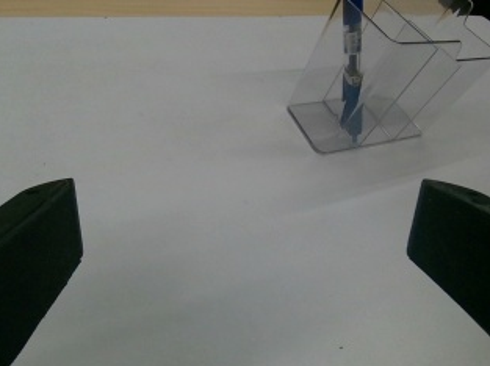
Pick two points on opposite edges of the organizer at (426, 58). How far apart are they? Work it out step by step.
Real size ~ 13.2 cm
Opposite edges: (302, 76), (478, 76)
Size in the image = 478 - 302 = 176 px
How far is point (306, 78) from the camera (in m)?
0.271
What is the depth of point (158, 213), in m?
0.213
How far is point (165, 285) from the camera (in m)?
0.187
